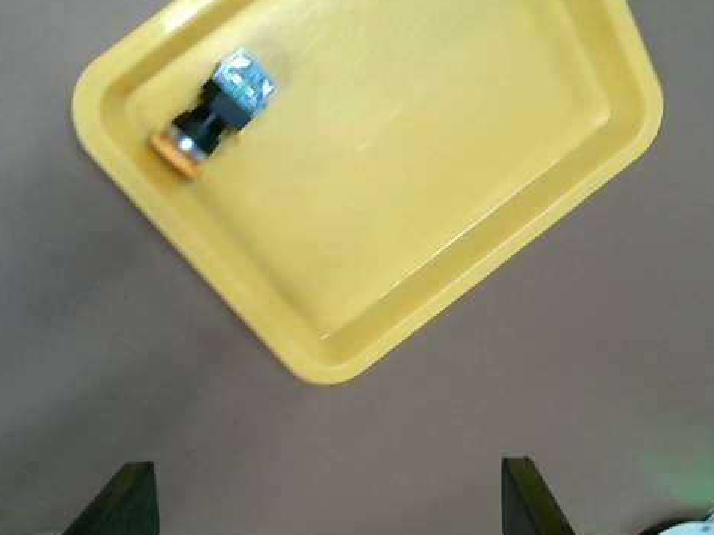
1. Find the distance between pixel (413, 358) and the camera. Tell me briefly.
0.467 m.
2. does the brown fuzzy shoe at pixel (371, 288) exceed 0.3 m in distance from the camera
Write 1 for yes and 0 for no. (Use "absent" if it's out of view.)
absent
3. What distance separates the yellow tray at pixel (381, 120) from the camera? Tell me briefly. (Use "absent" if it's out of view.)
It's 0.396 m away.
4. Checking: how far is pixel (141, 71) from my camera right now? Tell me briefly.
The camera is 0.338 m from pixel (141, 71).
